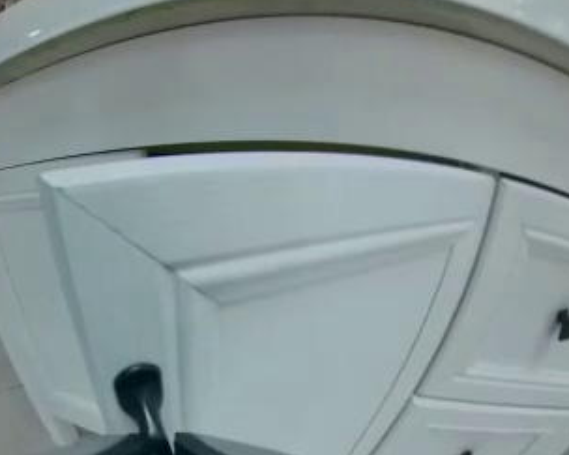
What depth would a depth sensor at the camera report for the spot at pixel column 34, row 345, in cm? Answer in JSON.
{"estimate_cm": 30.0}
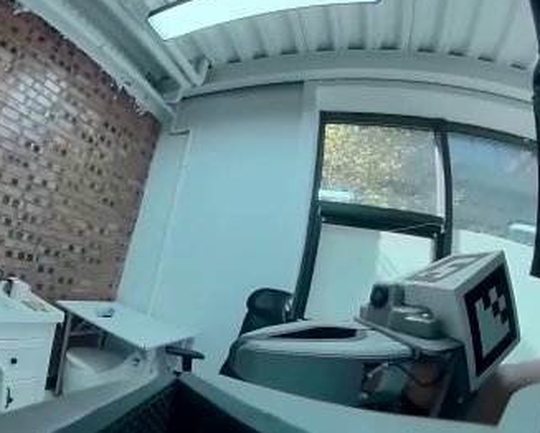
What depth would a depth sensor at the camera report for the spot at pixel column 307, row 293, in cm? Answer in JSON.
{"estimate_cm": 173.7}
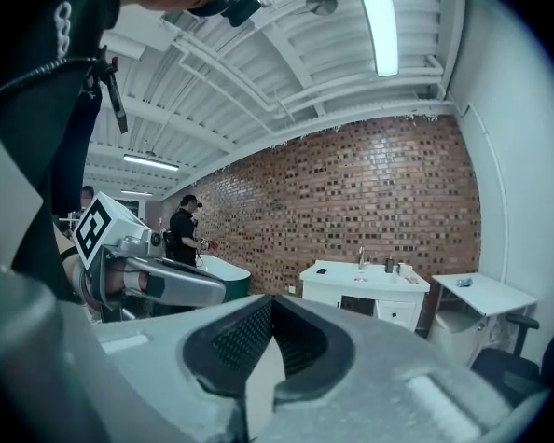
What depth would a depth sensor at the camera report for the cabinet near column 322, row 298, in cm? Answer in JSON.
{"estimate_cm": 109.0}
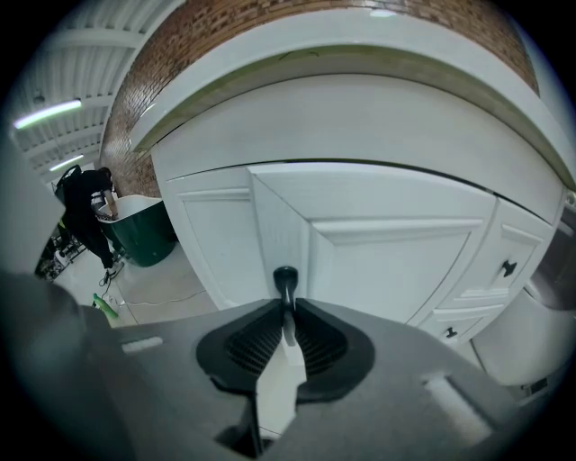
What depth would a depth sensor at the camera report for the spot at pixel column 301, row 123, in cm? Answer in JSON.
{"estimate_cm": 12.1}
